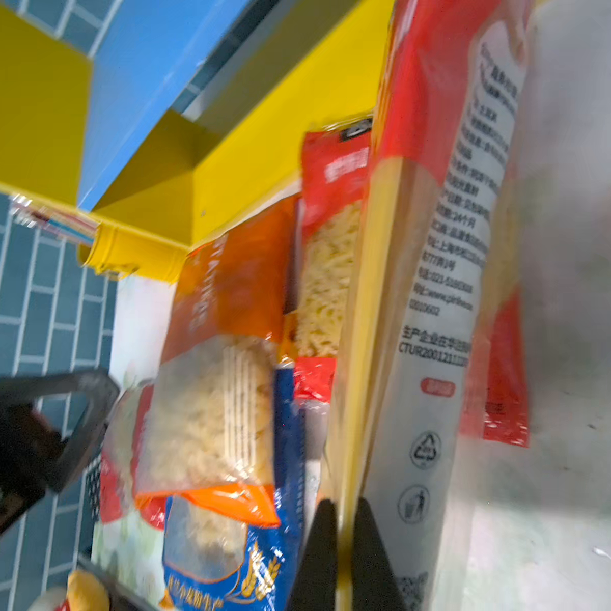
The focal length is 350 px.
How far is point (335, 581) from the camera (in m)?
0.07
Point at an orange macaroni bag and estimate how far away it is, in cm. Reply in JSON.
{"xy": [203, 436], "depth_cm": 27.1}
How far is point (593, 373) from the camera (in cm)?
18.3
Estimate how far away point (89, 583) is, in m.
0.51
